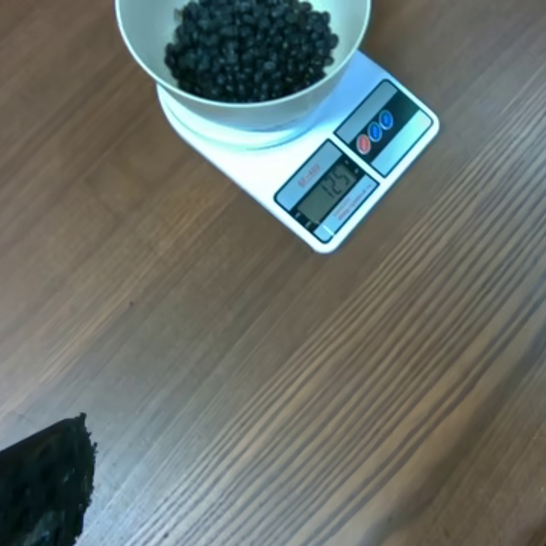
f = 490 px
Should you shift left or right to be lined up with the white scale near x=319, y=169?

left

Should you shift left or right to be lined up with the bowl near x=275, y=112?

left

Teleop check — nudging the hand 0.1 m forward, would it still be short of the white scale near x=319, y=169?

yes

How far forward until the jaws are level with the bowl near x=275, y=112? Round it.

about 26 cm

